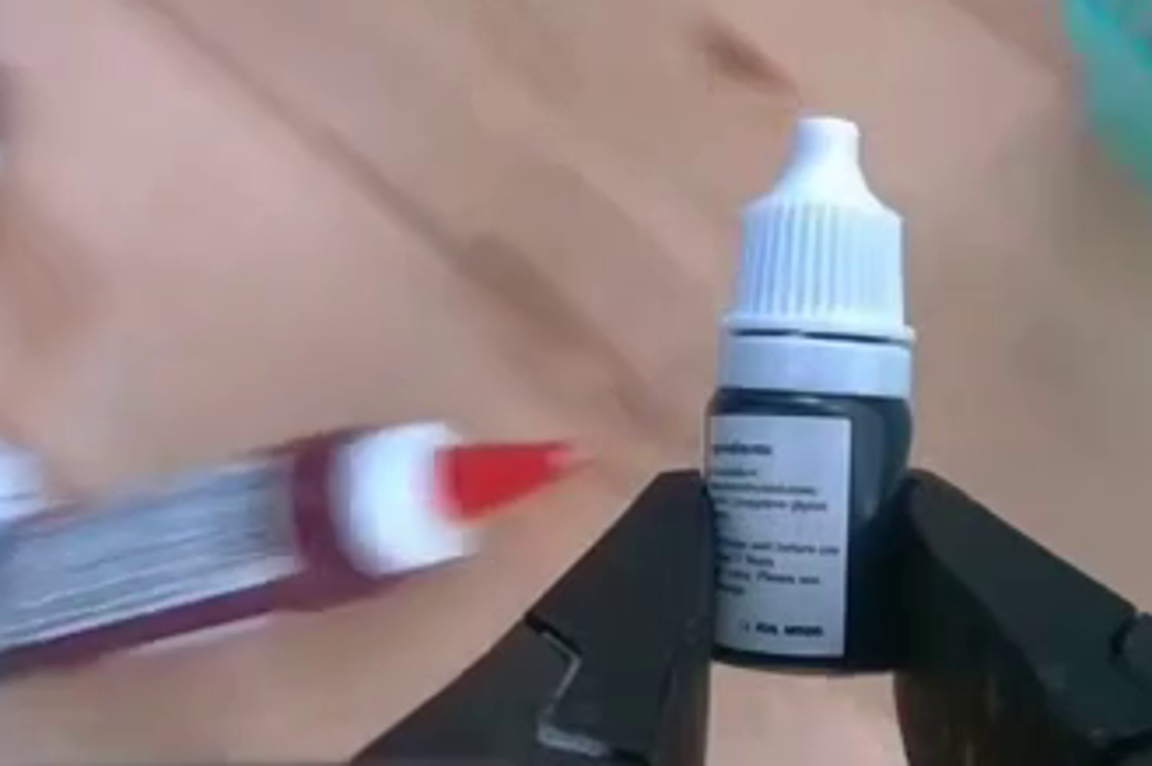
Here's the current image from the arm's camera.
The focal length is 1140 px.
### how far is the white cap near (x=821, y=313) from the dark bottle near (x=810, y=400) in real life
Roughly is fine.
8 mm

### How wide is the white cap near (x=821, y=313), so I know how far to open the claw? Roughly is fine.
14 mm

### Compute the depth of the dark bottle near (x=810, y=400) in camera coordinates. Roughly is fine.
97 mm

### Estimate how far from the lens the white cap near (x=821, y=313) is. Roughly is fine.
99 mm

